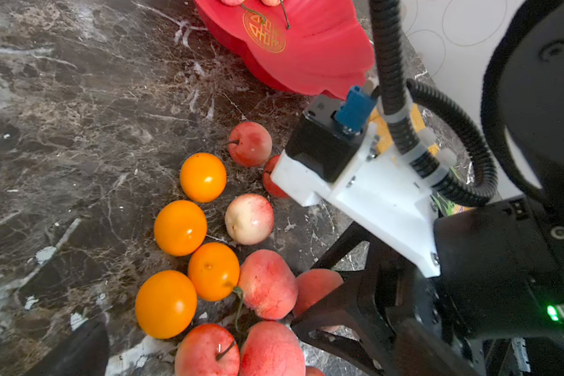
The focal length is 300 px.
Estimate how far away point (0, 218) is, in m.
0.158
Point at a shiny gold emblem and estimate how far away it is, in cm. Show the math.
Location: (268, 35)
Edge pixels: (243, 20), (285, 45)
Apparent size = sqrt((285 - 243)**2 + (45 - 20)**2) = 49 px
Actual size ~ 5.7 cm
Distance = focal length * actual size / apparent size = 300 * 5.7 / 49 = 34.9 cm
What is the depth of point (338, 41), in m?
0.377
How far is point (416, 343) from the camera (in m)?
0.085
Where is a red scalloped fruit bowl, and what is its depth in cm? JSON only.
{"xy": [312, 59], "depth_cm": 37.1}
